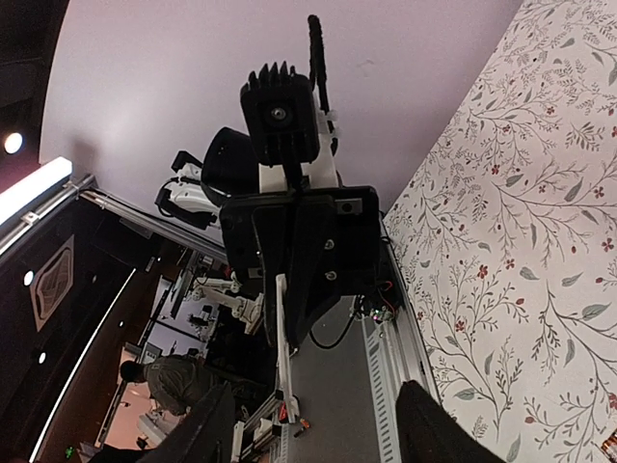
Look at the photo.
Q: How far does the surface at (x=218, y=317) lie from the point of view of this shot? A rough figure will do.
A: Depth: 3.88 metres.
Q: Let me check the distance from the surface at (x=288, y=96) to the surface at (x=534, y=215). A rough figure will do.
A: ~0.34 metres
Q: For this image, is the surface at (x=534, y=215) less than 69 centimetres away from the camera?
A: yes
